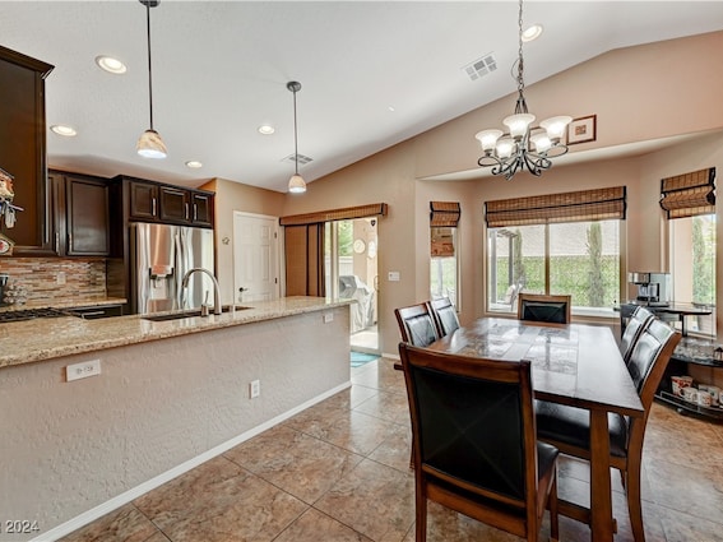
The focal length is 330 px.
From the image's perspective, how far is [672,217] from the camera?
129 inches

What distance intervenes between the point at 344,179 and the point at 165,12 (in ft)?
10.0

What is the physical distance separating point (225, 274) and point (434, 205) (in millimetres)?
3053

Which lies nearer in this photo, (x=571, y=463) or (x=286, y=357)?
(x=571, y=463)

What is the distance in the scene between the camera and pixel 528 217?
4206 mm

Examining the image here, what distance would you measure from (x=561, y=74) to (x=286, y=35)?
9.28ft

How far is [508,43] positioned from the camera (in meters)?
2.79

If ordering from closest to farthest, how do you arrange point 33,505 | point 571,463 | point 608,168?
point 33,505, point 571,463, point 608,168

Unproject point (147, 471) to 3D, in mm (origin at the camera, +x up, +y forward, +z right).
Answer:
(-1187, 2010, -1263)

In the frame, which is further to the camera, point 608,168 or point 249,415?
point 608,168

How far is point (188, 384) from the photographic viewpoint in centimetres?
222

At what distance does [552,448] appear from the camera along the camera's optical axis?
4.80 feet

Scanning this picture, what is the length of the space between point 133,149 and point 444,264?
12.8ft

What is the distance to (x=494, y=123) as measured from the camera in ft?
12.4

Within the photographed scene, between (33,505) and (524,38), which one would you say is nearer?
(33,505)

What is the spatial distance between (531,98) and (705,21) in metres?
1.37

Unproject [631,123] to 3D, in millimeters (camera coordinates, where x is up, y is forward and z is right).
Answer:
(1397, 3003, 2559)

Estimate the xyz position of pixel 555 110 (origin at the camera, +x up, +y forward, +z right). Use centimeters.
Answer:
(170, 340, 206)

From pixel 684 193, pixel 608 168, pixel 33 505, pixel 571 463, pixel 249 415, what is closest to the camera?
pixel 33 505

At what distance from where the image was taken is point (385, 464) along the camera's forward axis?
2176 millimetres

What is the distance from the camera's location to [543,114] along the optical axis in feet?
11.3

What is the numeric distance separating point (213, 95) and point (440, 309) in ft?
8.85

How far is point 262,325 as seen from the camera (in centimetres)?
270
